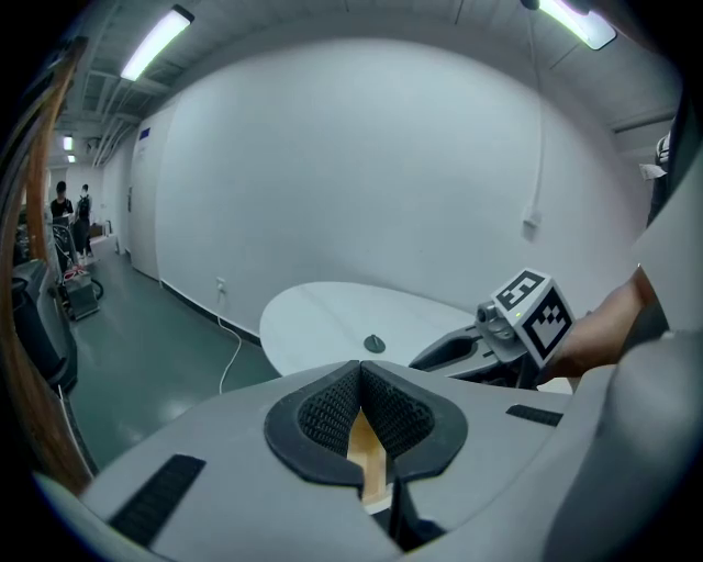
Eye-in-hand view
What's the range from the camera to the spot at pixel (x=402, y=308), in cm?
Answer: 65.0 cm.
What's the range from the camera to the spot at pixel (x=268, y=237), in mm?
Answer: 866 mm.
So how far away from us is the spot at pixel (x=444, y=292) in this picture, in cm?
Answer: 79.9 cm.
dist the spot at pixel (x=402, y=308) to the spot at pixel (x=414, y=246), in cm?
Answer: 31.3 cm.
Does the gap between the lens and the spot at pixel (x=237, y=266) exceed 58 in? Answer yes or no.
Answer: No.
